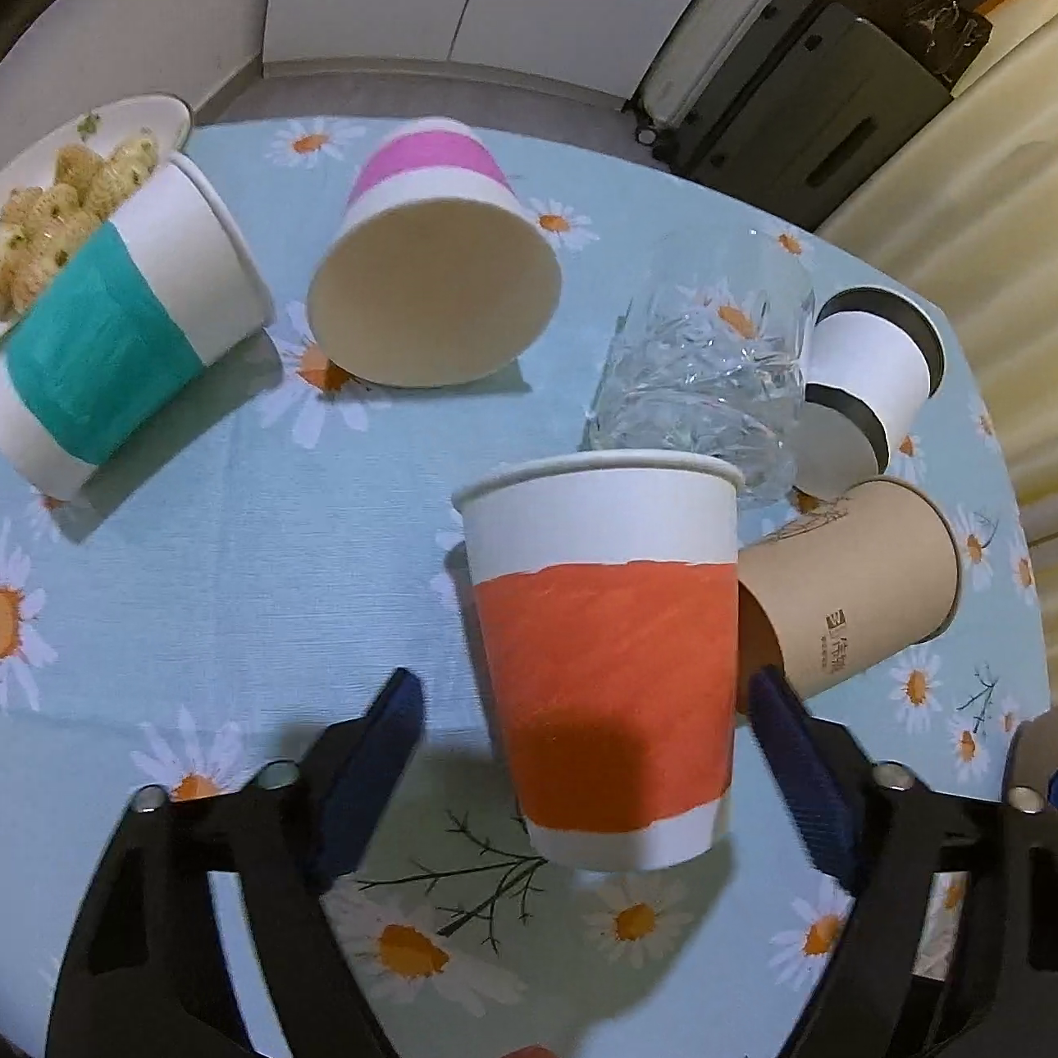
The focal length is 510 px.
If I poke the brown cup near (859, 581) on its right side, will it slide toward the centre of the photo?
Yes

Suppose the image is cut down the middle and the two halves trade places. Would the brown cup near (859, 581) then sit in the left-hand half?
Yes

If the photo were a map with north at the top, would the orange-banded paper cup near (604, 573) be north of the pink cup near (435, 280)?
No

A crop window is centered on the orange-banded paper cup near (604, 573). To re-center it on the pink cup near (435, 280), which way should it slide, right or left?
Left

As a shutter curtain closes across the frame starting from the left, which is hidden last, the pink cup near (435, 280) or the orange-banded paper cup near (604, 573)?
The orange-banded paper cup

